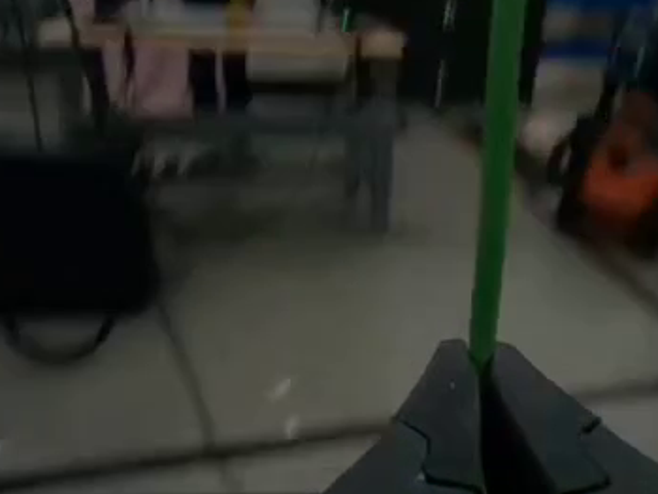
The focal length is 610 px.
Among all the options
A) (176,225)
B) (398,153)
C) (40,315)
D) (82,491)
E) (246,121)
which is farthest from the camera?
(398,153)

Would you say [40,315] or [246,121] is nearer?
[40,315]

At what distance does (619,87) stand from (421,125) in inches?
53.60

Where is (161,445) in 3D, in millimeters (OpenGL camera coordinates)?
(-412, -498, -1590)

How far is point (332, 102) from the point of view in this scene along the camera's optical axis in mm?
2719

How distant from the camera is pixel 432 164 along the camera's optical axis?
141.51 inches

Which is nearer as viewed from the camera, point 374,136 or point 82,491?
point 82,491

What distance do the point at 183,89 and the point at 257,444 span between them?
1645 millimetres

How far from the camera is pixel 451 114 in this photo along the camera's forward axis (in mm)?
4657

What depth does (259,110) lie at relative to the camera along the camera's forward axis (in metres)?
2.588

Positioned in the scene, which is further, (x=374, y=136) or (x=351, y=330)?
(x=374, y=136)

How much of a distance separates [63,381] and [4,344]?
0.288 metres

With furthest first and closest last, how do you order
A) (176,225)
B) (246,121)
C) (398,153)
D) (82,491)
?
(398,153) > (176,225) > (246,121) > (82,491)

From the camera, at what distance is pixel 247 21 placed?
2.422 m

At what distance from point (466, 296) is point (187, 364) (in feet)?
3.331

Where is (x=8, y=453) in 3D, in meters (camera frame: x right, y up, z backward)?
(-0.760, -0.499, -1.584)

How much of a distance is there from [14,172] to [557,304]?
1805 millimetres

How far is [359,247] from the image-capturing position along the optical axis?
2.603 m

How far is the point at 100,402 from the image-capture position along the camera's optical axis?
68.67 inches

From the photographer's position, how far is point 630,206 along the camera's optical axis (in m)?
2.523

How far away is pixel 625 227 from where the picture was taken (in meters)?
2.596

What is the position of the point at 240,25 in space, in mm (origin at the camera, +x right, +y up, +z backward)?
(-312, 809, -2342)

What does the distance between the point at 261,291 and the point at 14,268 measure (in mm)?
752
